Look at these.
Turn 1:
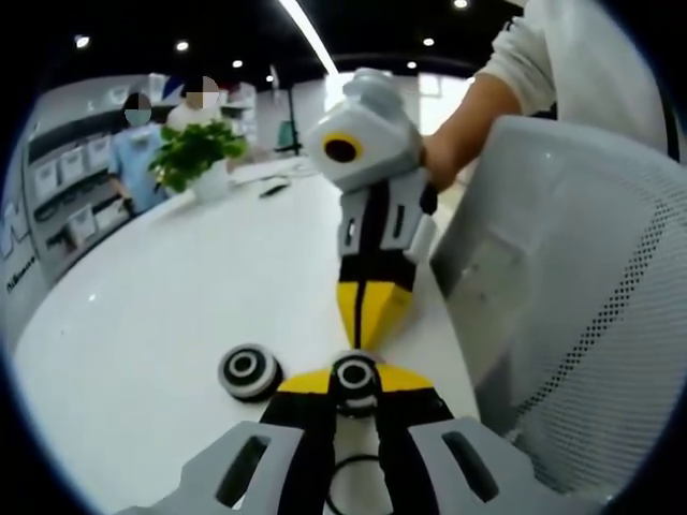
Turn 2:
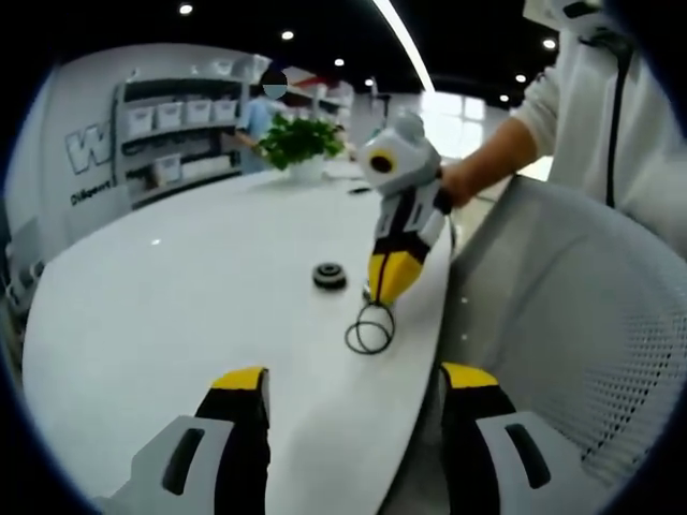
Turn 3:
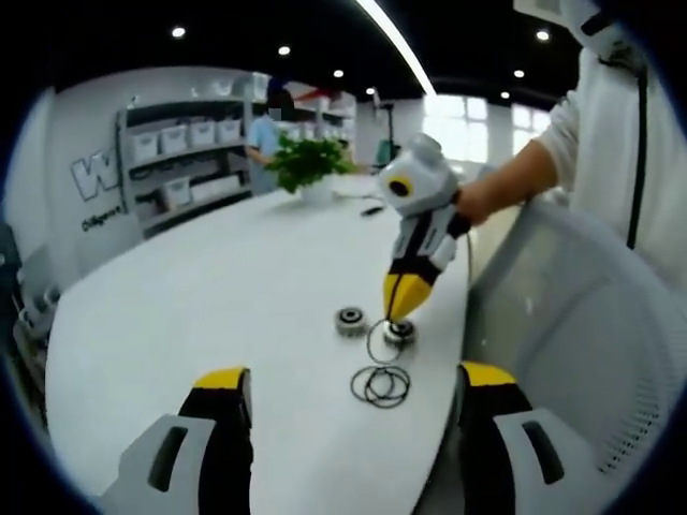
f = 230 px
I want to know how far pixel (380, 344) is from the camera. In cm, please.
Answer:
approximately 26.5 cm
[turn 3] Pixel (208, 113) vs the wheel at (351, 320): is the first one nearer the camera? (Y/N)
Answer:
N
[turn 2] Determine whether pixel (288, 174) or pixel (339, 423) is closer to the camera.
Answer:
pixel (339, 423)
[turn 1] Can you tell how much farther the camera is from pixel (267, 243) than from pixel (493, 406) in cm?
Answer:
approximately 20.8 cm
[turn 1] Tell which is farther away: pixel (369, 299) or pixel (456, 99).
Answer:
pixel (456, 99)
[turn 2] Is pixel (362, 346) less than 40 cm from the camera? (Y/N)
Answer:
Y
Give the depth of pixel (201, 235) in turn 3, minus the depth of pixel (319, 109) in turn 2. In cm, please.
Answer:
-276.1 cm
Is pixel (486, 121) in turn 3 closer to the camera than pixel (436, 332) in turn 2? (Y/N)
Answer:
N
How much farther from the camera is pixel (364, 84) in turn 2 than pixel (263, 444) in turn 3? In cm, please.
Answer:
375.0 cm
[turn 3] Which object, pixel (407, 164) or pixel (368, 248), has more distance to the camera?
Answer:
pixel (368, 248)
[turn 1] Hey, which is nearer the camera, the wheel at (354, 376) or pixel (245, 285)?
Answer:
the wheel at (354, 376)
